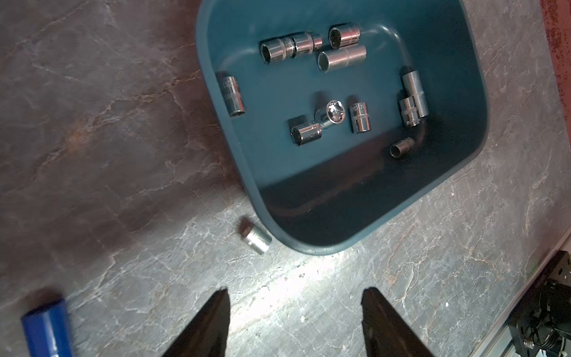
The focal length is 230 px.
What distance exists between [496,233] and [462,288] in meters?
0.105

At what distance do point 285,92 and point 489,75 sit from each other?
344mm

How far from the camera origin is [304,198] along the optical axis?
20.3 centimetres

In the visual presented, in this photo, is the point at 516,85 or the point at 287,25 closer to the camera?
the point at 287,25

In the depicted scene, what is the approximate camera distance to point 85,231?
0.149 metres

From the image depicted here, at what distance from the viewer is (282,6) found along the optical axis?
15.8cm

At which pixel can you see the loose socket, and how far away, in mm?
(258,239), 173 mm

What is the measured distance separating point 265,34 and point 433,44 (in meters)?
0.183

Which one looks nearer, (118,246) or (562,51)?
(118,246)

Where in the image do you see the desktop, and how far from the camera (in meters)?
[96, 127], 0.152 meters

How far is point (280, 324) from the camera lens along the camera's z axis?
0.637 ft

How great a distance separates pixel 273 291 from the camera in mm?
192

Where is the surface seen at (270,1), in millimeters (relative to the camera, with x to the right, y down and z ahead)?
(-10, -110, 148)

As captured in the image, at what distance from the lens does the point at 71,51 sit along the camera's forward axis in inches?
5.82

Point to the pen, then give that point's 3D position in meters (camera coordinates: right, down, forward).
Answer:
(46, 337), at (-0.128, 0.079, 0.130)

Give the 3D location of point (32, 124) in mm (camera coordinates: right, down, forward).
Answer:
(-149, -30, 141)

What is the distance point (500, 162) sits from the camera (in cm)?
32.9

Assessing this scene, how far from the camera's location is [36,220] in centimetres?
14.1

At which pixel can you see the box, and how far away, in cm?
(454, 74), 22.4 cm

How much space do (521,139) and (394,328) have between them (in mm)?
468
